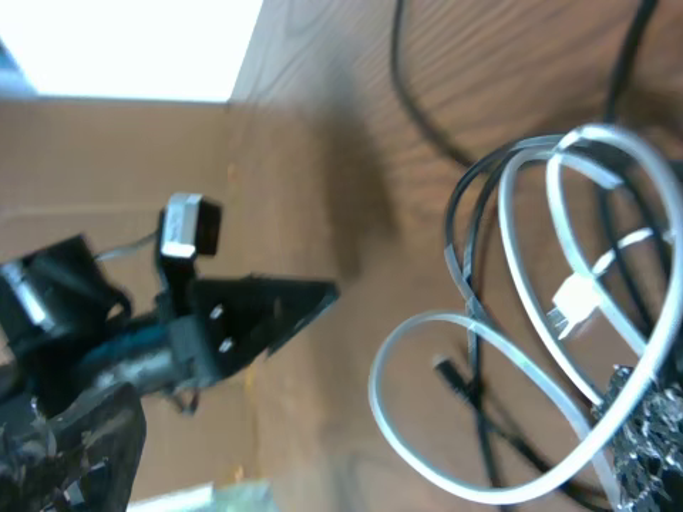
From where the picture was taken, point column 124, row 435 is about 9.0 centimetres away.
The scene depth at point column 416, row 77 is 26.9 centimetres.
The distance between the camera and point column 36, row 305 comes out to 31.2 centimetres.
Seen from the camera, point column 121, row 241 lies at a depth of 93.0 centimetres.
Looking at point column 464, row 253 and point column 245, row 390, what sits nearer the lens is point column 464, row 253.
The distance separating point column 121, row 241 and point column 36, row 305 is roughly 66.3 centimetres.
The vector from point column 32, row 51 to point column 245, row 390 has a length of 73.6 centimetres.
